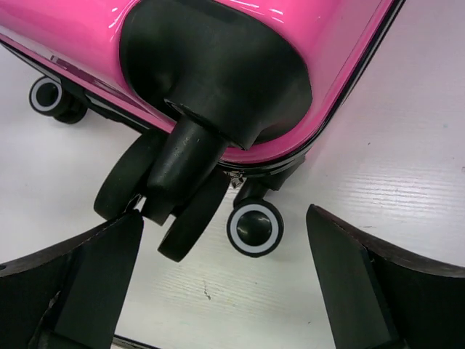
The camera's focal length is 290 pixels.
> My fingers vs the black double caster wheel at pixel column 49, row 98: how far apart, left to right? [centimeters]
24.8 cm left.
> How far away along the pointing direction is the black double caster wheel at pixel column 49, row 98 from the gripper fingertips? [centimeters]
25.3 cm.
